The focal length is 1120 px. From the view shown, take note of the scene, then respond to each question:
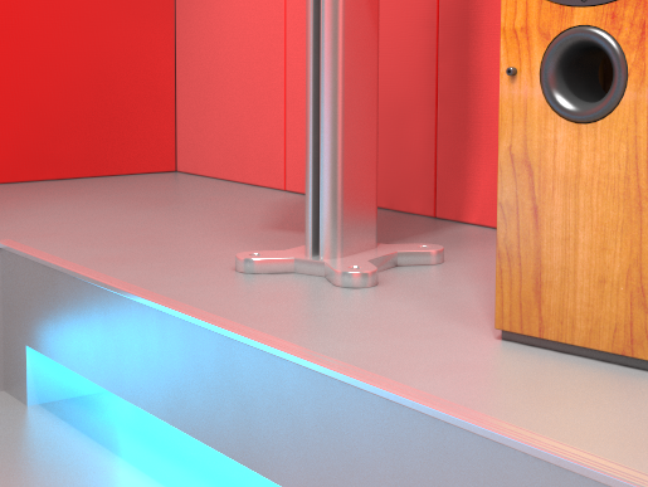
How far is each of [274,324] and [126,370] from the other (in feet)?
0.95

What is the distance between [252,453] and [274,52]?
142 centimetres

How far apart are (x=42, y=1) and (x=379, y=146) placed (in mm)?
962

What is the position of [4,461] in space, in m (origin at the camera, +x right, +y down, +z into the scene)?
(-0.45, 0.30, 1.57)

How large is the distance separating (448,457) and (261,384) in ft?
0.98

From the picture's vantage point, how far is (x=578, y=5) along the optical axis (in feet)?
3.88

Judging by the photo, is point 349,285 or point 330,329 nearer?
point 330,329

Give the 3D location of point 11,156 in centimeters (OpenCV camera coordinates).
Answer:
(-75, -21, 266)

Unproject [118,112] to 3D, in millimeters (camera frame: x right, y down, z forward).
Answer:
(-523, -333, 2815)

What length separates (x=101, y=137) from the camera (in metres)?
2.79

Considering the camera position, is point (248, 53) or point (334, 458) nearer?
point (334, 458)

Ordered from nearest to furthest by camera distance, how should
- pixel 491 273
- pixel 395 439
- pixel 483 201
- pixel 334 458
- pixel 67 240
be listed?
pixel 395 439, pixel 334 458, pixel 491 273, pixel 67 240, pixel 483 201

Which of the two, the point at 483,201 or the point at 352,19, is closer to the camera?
the point at 352,19

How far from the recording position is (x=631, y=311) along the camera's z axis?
1147 millimetres

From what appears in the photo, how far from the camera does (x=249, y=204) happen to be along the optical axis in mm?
2333

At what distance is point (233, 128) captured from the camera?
2700 mm

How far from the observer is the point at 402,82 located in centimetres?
219

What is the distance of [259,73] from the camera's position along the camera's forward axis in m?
2.58

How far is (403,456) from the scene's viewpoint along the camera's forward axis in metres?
1.06

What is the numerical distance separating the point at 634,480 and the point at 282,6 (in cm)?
181

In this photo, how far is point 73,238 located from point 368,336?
80cm

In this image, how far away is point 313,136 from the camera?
160 centimetres

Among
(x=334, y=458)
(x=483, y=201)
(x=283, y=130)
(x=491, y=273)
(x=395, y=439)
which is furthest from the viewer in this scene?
(x=283, y=130)
